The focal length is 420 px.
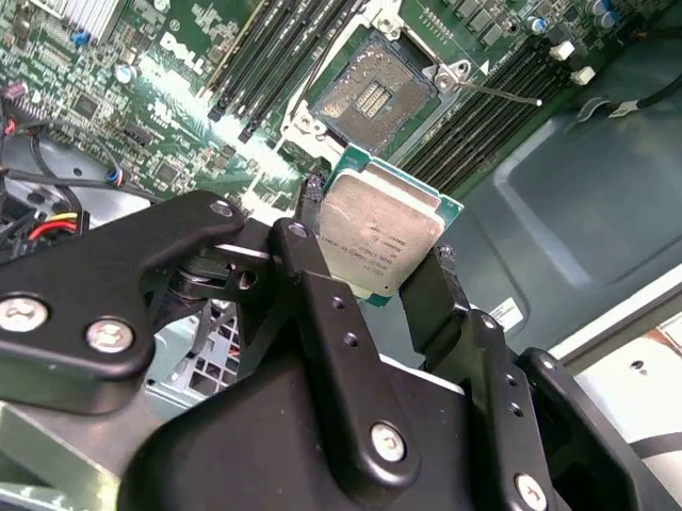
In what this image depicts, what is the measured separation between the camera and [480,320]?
0.404ft

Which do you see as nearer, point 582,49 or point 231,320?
point 582,49

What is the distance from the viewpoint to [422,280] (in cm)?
15.1

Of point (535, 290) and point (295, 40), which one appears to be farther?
point (295, 40)

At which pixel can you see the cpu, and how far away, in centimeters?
(378, 229), 14.7 centimeters

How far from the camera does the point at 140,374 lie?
2.42 inches

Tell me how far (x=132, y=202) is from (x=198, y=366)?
0.414ft

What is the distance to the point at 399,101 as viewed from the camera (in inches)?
9.88

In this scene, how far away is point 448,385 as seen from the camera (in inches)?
3.78

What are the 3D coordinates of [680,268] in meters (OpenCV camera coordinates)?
(0.115, 0.006, 0.141)

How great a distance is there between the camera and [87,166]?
0.923 ft

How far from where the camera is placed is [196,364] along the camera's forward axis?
0.30 meters

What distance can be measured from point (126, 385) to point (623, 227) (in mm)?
199

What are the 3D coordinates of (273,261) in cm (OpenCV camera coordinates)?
(-1.7, 0.2, 10.9)

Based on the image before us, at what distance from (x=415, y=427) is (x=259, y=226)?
0.07 m

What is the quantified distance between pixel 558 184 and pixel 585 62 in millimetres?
70

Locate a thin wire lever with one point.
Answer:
(502, 94)

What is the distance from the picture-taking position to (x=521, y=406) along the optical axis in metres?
0.09
